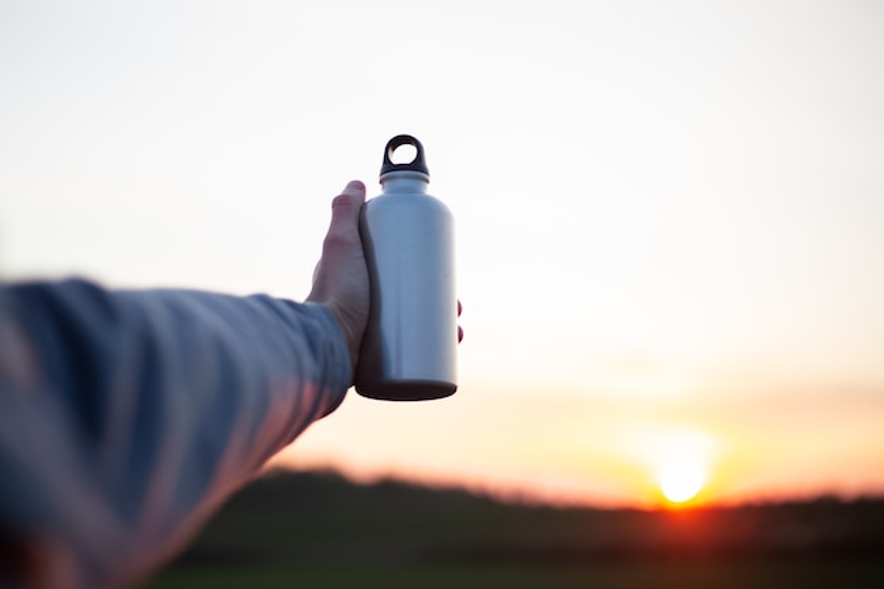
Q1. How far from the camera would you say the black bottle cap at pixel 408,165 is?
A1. Roughly 105.9 cm.

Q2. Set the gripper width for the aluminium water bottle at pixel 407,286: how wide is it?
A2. Around 5.8 cm across.

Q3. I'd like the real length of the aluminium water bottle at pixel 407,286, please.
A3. Maybe 19.4 cm.

